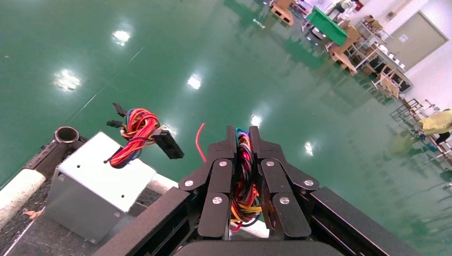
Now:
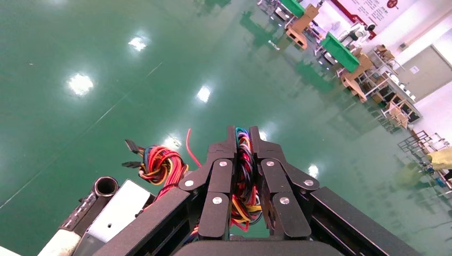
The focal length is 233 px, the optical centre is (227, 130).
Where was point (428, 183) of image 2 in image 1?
[420, 149]
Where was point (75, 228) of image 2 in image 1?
[37, 167]
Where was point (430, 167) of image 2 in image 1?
[421, 133]
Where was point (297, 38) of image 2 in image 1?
[282, 15]
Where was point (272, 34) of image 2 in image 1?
[258, 13]
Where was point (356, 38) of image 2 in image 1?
[343, 10]
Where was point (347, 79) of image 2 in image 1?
[336, 53]
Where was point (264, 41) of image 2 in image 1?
[250, 20]
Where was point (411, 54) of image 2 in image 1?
[399, 22]
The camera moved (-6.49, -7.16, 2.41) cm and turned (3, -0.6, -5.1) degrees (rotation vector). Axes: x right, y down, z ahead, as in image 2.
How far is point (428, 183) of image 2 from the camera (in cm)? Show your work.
In image 1: (420, 149)
Lens distortion: small
Without the rotation = (420, 149) rotated by (-3, 0.6, 5.1) degrees = (423, 179)
Parallax in x = 423 - 428 = -5 px, too small to triangulate
Estimated depth ≈ 440.7 cm
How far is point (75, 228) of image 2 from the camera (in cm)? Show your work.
In image 1: (37, 167)
Lens distortion: small
Without the rotation = (37, 167) rotated by (-3, 0.6, 5.1) degrees = (37, 162)
Parallax in y = 162 - 228 = -66 px
Pixels from centre = 162 - 130 = 32 px
Depth = (focal length × move down - pixels from centre × move ahead) / parallax = (233 × (-7.16) - 32 × 2.41) / (-66) = (-1668.28 - 77.12) / (-66) = -1745.4 / (-66) = 26.4 cm
